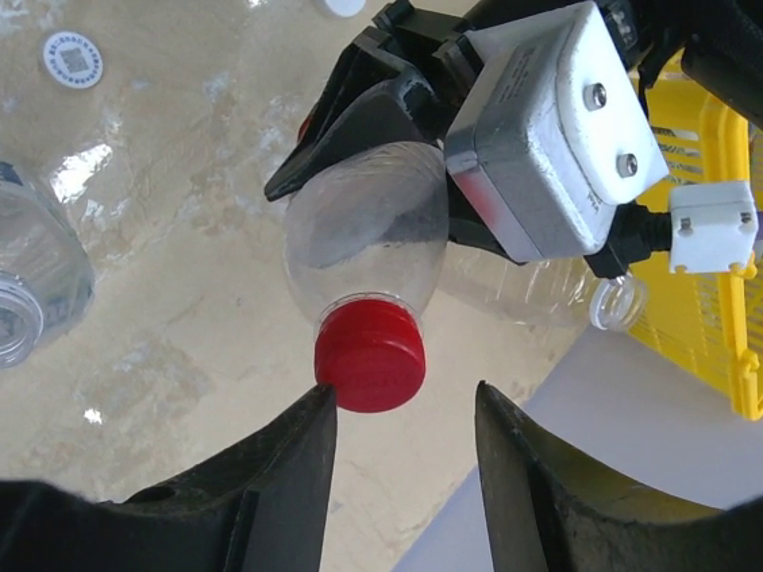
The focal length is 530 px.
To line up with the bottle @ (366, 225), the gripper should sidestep left.
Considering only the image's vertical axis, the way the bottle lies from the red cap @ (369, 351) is up.
